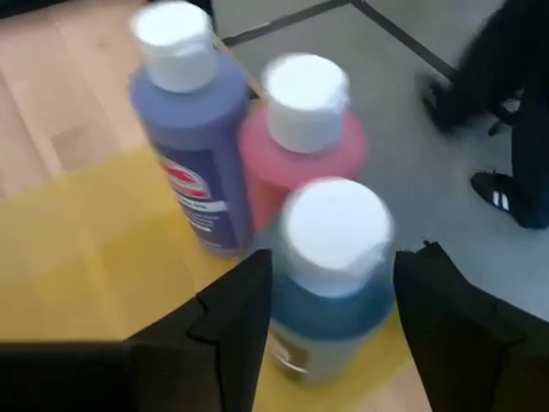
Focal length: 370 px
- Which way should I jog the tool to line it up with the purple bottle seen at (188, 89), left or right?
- Left
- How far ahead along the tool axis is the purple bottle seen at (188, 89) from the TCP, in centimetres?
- 5.7 cm
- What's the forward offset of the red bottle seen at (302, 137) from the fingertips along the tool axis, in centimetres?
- 3.0 cm
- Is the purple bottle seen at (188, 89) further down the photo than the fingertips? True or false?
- False
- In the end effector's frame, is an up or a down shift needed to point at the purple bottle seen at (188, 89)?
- Up
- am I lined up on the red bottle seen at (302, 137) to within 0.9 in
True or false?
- False
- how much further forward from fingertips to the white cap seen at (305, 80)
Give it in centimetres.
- 3.2 cm
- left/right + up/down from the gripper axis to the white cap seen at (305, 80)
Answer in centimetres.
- Left 1.0 cm and up 5.0 cm
